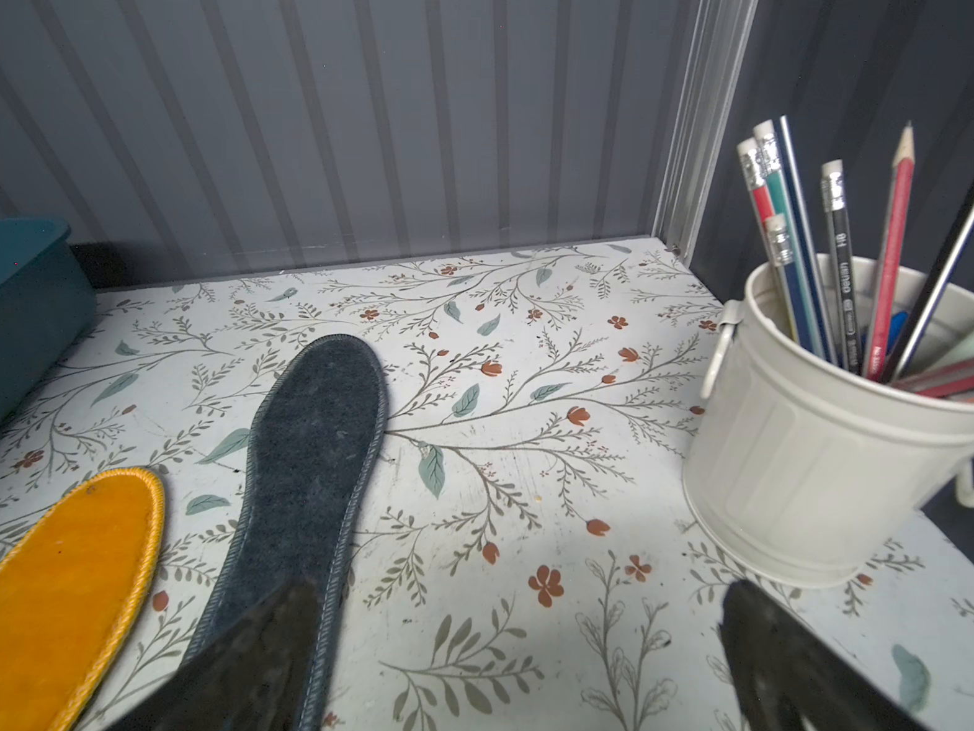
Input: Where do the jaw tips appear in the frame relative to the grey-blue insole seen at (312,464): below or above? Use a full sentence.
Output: In the frame, the jaw tips are below the grey-blue insole seen at (312,464).
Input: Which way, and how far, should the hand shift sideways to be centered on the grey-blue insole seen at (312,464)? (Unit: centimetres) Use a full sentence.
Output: Lining my fingers up with the grey-blue insole seen at (312,464) takes a sideways move of 12.2 cm left.
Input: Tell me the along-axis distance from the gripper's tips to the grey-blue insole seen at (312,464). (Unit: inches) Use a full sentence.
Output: The gripper's remaining advance to be level with the grey-blue insole seen at (312,464) is 5.1 in.
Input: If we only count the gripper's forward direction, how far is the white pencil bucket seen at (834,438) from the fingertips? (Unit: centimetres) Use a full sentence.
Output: Depth-wise, along the approach, the white pencil bucket seen at (834,438) lies in front of the fingers by 6.3 cm.
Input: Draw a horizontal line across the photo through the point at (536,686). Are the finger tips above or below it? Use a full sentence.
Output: The finger tips appear above the point at (536,686) in the photo.
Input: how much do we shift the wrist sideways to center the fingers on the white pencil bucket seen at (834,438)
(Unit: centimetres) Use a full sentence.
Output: The sideways correction needed to align the end effector with the white pencil bucket seen at (834,438) is 11.2 cm right.
